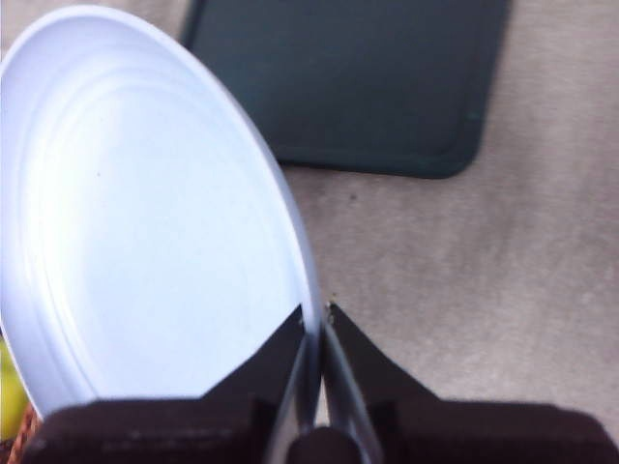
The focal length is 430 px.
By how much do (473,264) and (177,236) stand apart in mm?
170

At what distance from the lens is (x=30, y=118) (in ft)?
0.63

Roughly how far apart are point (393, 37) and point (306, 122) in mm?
84

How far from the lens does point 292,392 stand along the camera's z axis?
9.1cm

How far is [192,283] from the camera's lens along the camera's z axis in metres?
0.19

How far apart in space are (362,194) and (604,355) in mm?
164

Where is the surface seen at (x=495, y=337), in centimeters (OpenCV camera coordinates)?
(10.0, 6.0, 24.7)

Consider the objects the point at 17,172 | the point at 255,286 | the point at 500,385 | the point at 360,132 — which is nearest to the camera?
the point at 255,286

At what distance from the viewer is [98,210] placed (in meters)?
0.20

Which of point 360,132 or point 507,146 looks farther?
point 360,132

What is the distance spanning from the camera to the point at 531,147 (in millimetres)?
260

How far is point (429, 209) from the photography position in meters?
0.28

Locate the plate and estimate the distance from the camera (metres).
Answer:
(146,222), 0.190 metres

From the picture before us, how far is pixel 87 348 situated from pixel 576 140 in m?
0.29

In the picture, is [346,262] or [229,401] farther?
[346,262]

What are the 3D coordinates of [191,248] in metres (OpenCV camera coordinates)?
(-0.052, 0.008, 0.181)

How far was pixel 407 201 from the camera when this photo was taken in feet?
0.93

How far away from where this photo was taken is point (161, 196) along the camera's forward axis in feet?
0.59
